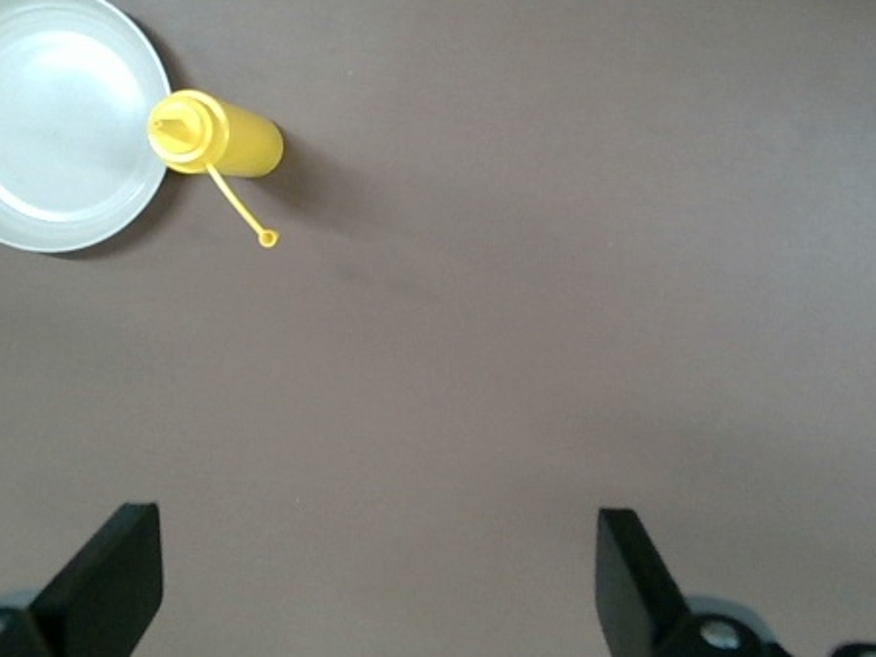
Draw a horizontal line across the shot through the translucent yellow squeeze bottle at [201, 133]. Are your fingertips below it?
Yes.
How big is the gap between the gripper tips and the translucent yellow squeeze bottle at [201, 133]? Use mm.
About 311 millimeters.
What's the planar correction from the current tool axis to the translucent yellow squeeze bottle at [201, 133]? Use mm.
118 millimeters left / 97 millimeters up.
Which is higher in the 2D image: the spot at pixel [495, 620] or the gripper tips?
The gripper tips.
